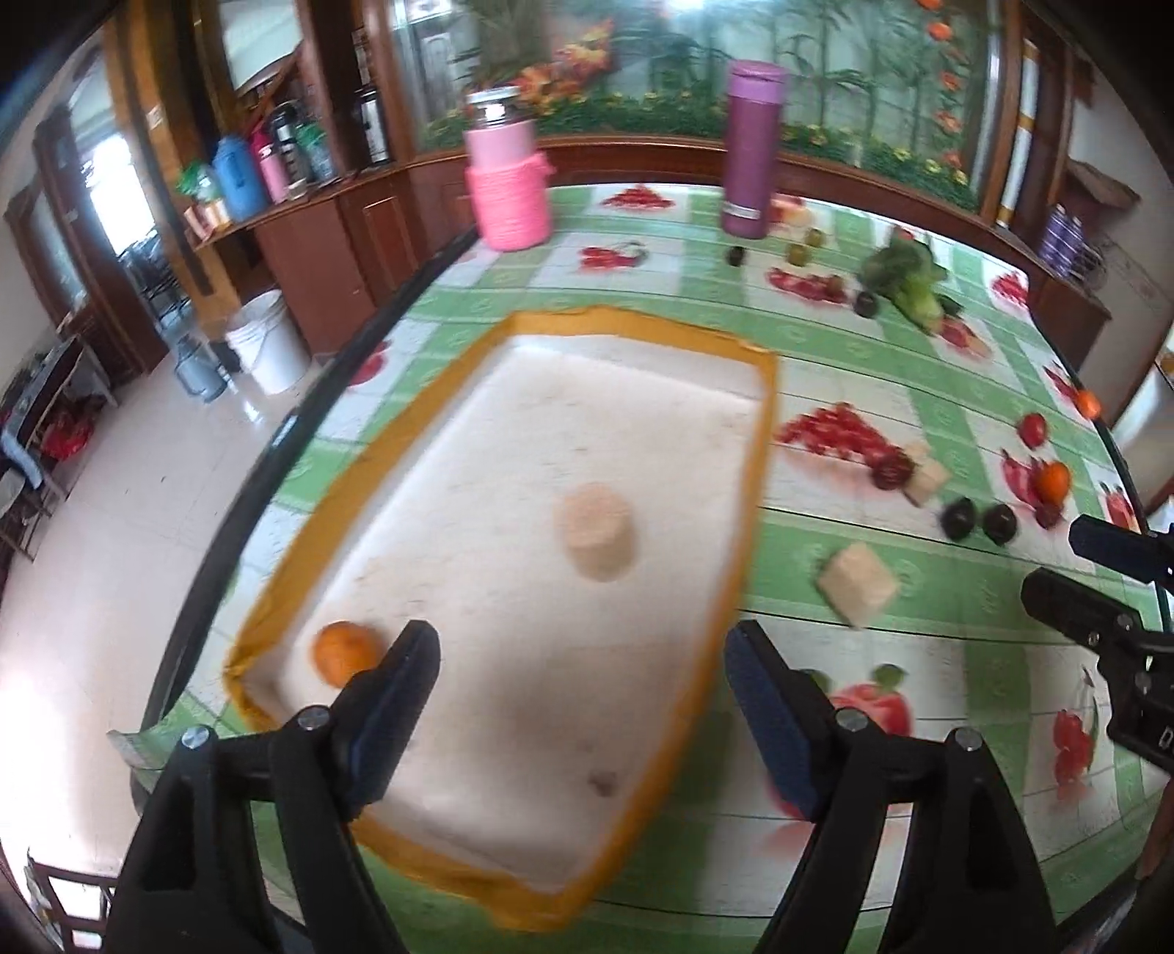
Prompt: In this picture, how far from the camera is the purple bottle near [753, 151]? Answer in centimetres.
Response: about 33.8 centimetres

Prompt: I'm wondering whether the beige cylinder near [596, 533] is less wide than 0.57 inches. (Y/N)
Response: N

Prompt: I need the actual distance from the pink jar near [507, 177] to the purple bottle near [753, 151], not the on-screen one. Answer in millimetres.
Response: about 258 millimetres

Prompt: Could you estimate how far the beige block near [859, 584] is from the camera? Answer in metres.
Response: about 0.170 metres

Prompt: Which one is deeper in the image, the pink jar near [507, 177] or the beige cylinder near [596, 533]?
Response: the pink jar

